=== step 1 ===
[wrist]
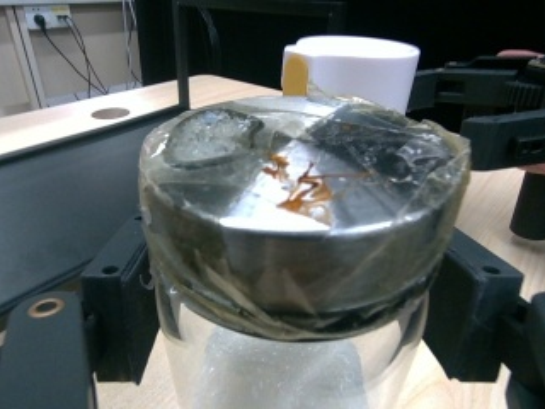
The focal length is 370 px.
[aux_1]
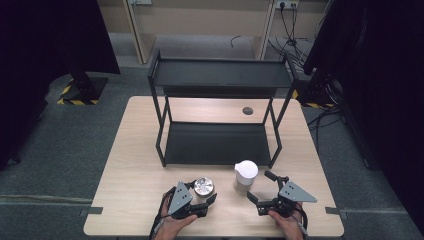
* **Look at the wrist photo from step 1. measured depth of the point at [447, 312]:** 8.2 centimeters
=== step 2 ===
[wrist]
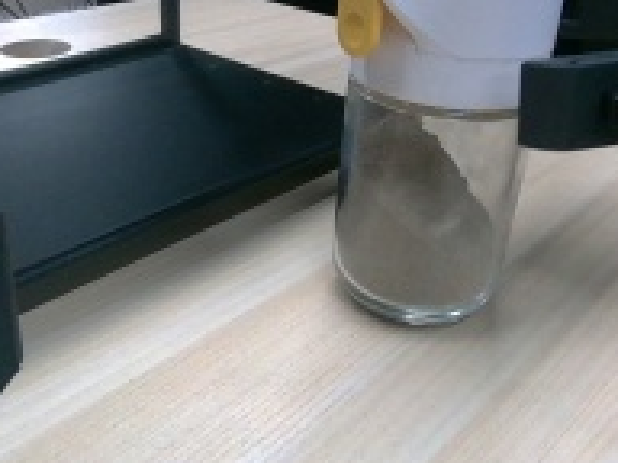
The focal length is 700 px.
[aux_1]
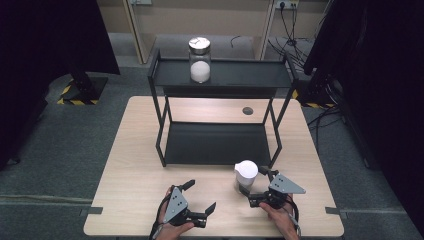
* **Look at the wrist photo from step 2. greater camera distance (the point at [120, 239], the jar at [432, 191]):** the point at [120, 239]
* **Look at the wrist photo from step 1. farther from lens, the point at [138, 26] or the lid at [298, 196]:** the point at [138, 26]
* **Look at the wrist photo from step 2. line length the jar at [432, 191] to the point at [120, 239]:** 11.0 centimeters
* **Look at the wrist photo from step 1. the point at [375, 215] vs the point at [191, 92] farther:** the point at [191, 92]
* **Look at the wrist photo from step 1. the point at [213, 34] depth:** 120.4 centimeters
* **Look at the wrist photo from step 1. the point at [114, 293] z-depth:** 6.9 centimeters
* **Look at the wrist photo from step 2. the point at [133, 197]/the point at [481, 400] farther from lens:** the point at [133, 197]
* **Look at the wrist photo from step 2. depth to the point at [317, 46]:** 51.4 centimeters
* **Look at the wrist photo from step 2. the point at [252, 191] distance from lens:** 29.1 centimeters
